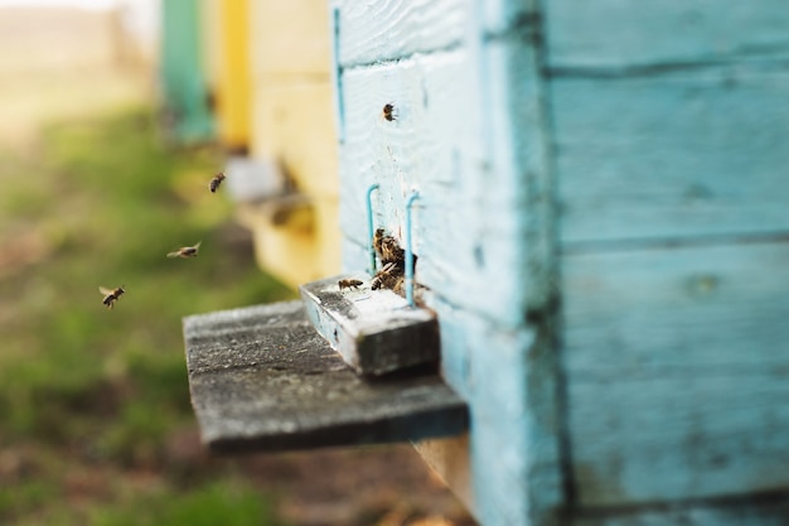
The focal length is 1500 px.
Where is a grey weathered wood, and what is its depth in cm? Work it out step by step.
Pixel: (300, 387)
Edge pixels: (187, 360), (464, 425)
Span in pixels = sqrt((464 - 187)^2 + (425 - 360)^2) = 285 px
Physical span ≈ 18.0 cm
Distance = focal length * physical span / span in pixels = 1500 * 18.0 / 285 = 94.7 cm
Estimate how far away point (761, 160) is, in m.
0.880
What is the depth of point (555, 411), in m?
0.874
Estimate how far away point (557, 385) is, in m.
0.873
